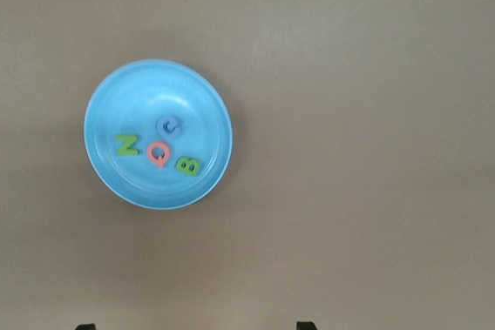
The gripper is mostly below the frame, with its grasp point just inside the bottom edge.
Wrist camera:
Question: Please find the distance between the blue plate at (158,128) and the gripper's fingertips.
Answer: 0.347 meters

